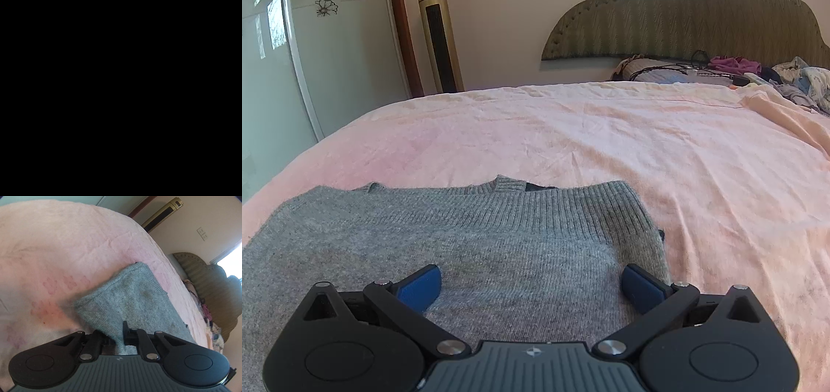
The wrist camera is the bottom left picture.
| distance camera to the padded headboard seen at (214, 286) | 1149mm |
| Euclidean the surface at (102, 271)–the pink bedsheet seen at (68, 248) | 73mm |
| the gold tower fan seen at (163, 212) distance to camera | 883mm |
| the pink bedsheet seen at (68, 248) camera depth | 163mm |
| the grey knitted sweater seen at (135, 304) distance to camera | 201mm |
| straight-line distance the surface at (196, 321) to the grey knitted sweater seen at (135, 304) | 536mm |
